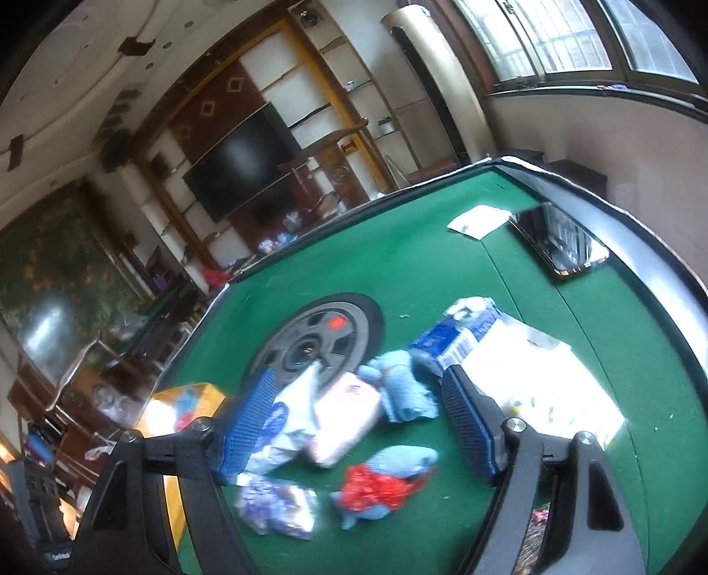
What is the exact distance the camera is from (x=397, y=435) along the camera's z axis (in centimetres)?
19.1

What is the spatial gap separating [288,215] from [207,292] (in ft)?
4.173

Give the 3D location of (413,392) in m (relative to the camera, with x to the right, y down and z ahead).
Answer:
(0.042, 0.068, 0.189)

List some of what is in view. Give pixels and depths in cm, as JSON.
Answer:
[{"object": "white card", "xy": [478, 219], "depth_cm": 36.6}, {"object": "blue cloth", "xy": [405, 393], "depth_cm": 19.0}, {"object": "white packet", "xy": [544, 389], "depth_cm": 13.4}, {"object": "phone", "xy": [559, 239], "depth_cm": 23.8}, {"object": "pink pack", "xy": [345, 419], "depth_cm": 19.8}]

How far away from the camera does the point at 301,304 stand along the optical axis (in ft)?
1.460

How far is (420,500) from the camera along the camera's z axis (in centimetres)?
14.1

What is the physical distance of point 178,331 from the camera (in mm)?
1839

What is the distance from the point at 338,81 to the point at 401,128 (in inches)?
25.76

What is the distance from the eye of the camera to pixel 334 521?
15.1 cm

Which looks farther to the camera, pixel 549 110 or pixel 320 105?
pixel 320 105

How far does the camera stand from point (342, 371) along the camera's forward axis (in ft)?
0.910

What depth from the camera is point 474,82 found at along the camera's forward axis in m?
1.334

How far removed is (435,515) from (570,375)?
0.404 ft

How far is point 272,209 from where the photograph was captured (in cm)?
247.5

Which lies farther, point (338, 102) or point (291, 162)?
point (338, 102)

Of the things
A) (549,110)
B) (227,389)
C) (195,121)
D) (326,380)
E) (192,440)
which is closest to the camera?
(192,440)

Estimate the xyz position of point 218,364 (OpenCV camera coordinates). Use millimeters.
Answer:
(-244, 117, 434)

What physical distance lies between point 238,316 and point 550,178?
66.9 centimetres
